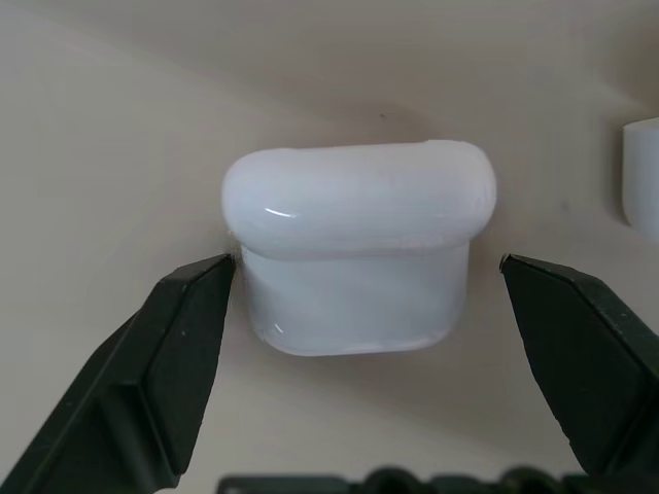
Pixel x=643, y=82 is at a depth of 9 cm.
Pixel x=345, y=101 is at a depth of 9 cm.
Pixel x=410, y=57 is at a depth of 9 cm.
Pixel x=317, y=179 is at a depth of 7 cm.
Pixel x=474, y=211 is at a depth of 7 cm.
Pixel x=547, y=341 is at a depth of 8 cm.
